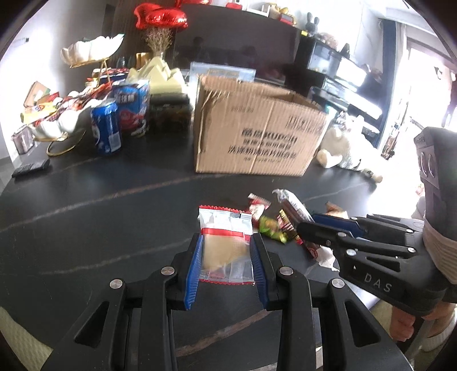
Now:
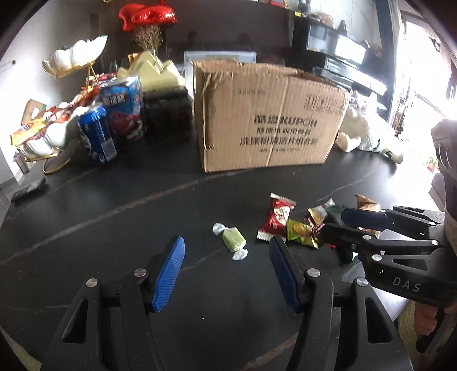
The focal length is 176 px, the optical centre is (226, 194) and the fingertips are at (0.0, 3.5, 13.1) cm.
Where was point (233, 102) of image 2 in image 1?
[226, 117]
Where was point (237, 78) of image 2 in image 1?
[232, 97]
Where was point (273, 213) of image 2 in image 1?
[249, 209]
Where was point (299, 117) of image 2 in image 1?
[281, 134]
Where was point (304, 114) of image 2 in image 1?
[286, 131]
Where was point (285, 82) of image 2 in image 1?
[271, 103]
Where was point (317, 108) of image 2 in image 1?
[297, 127]
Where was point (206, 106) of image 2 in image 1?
[204, 117]
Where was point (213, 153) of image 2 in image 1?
[205, 157]
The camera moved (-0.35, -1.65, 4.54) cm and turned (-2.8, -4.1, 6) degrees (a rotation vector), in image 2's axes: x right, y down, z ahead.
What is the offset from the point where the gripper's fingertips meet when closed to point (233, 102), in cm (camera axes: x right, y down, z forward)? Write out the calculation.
In image 1: (226, 117)
Lens distortion: too large to triangulate
Depth ≈ 18.5 cm
Right of the camera ≈ 0.9 cm
Down from the camera ≈ -10.6 cm
From the fingertips = (right, down, depth) - fingertips = (0.9, -10.6, 18.5) - (0.0, 3.5, 13.1) = (0.9, -14.1, 5.4) cm
Between the fingers? no
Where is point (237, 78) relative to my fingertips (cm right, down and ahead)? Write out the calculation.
In image 1: (232, 97)
Lens distortion: too large to triangulate
Depth ≈ 16.3 cm
Right of the camera ≈ 1.3 cm
Down from the camera ≈ -12.7 cm
From the fingertips = (right, down, depth) - fingertips = (1.3, -12.7, 16.3) - (0.0, 3.5, 13.1) = (1.3, -16.2, 3.2) cm
Between the fingers? no
